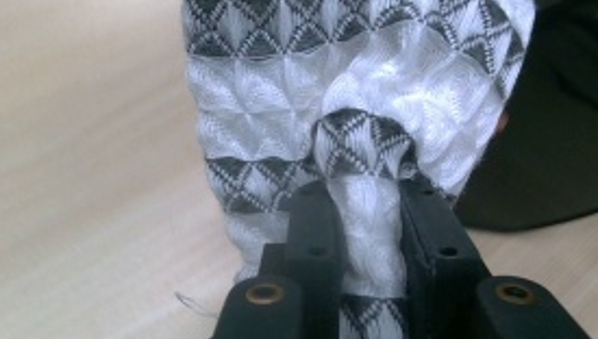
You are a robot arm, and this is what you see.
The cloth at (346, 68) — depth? 10.1cm
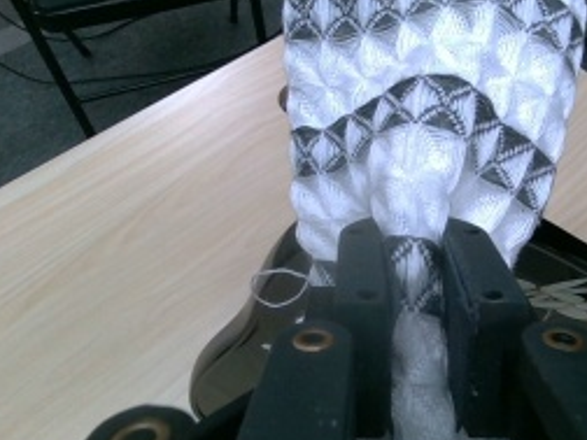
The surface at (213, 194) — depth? 43.8cm
